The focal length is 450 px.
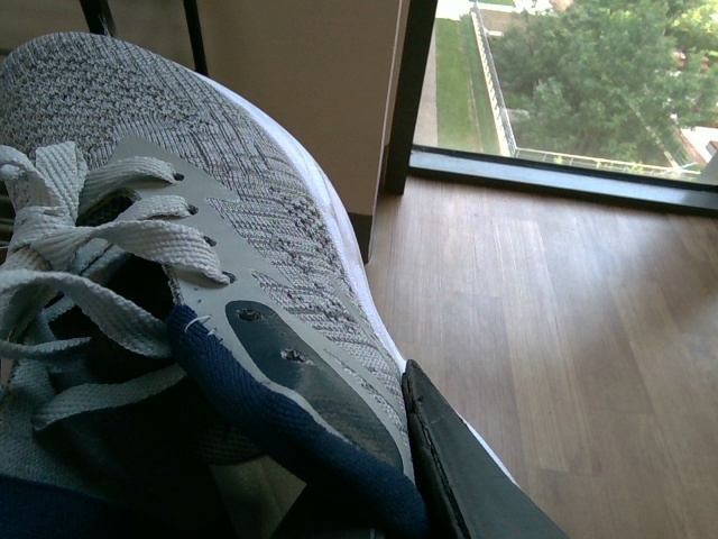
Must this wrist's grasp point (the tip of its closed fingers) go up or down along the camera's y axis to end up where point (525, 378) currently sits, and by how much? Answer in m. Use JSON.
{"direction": "down", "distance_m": 0.153}

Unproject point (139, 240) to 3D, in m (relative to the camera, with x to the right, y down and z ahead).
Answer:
(-0.040, -0.006, 0.082)

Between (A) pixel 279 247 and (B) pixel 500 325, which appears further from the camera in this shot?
(B) pixel 500 325

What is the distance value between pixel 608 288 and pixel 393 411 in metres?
0.977

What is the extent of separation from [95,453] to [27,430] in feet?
0.046

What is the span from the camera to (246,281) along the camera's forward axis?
0.084 meters

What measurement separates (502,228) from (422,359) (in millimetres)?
426

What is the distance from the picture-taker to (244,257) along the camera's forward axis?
0.304 ft

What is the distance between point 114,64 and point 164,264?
0.305ft

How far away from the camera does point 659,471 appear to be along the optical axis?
671mm

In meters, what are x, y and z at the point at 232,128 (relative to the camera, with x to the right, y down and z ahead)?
(-0.037, -0.043, 0.131)

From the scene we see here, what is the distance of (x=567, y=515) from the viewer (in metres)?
0.623

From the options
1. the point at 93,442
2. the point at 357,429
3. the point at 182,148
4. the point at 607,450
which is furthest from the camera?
the point at 607,450

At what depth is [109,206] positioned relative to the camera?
105 mm

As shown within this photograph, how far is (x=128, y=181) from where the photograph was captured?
106 millimetres

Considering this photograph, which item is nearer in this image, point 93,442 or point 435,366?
point 93,442

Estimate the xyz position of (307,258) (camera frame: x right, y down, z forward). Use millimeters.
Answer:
(-12, -4, 106)

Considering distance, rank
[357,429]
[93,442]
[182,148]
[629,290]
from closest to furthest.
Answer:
[357,429], [93,442], [182,148], [629,290]

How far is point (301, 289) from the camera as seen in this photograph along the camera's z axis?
0.093 meters

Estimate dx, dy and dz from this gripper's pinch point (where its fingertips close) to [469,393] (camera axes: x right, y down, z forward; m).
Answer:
(0.171, 0.170, 0.621)

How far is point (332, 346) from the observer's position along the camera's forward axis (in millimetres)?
82

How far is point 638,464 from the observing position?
67.4cm

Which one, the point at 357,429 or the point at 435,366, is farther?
the point at 435,366

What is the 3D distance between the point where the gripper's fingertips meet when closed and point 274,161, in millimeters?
70

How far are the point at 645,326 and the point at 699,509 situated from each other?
0.323 m

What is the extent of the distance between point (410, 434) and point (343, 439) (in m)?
0.019

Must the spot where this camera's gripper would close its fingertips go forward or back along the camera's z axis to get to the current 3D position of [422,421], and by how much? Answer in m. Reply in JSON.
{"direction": "back", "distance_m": 0.025}
